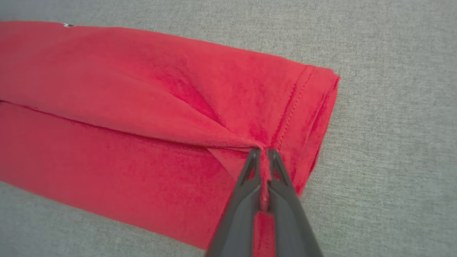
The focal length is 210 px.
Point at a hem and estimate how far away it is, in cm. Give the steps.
Location: (296, 102)
Endpoints: (284, 122), (324, 135)
Size in pixels = √((324 − 284)² + (135 − 122)²) = 42 px
Real size ≈ 2.5 cm
Depth = focal length × real size ÷ size in pixels = 210 × 2.5 ÷ 42 = 12.5 cm
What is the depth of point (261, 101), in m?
0.121
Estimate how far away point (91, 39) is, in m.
0.161
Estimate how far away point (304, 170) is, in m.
0.117
